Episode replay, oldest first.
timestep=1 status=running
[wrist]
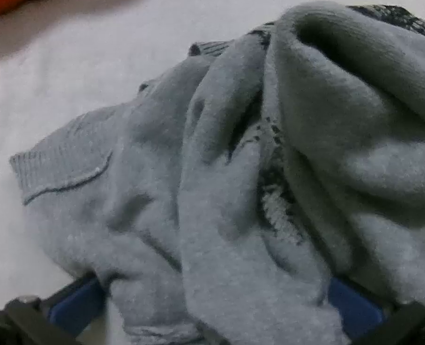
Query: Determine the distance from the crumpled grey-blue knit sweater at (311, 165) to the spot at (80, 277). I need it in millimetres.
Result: That's roughly 98 mm.
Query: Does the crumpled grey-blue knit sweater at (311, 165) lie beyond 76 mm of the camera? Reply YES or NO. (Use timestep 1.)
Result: YES.
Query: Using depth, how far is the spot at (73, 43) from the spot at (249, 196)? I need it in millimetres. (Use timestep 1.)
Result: That's roughly 209 mm.
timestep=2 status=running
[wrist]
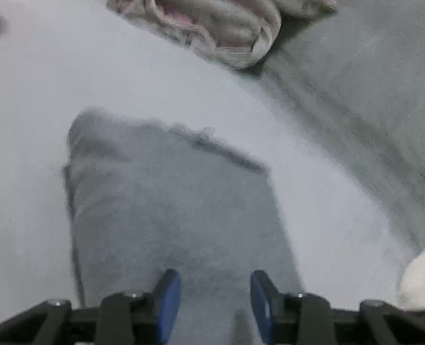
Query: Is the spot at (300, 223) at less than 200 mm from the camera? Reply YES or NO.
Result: NO.
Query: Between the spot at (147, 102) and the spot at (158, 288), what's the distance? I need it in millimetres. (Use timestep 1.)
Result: It's about 84 mm.
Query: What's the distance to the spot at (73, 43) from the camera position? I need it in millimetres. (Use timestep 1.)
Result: Around 253 mm.
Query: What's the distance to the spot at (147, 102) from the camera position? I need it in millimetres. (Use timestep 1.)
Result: Depth: 160 mm.
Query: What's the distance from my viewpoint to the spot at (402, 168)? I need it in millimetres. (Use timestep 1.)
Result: I'd say 105 mm.
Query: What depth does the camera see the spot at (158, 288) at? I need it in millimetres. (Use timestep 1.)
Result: About 124 mm from the camera.
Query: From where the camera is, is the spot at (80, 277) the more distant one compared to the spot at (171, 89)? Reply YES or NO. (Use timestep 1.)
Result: NO.
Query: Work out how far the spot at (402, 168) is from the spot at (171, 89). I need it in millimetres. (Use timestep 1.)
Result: Looks like 104 mm.
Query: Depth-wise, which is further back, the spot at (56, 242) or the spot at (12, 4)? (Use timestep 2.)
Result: The farther one is the spot at (12, 4).
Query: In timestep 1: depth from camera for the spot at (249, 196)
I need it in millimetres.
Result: About 130 mm from the camera.
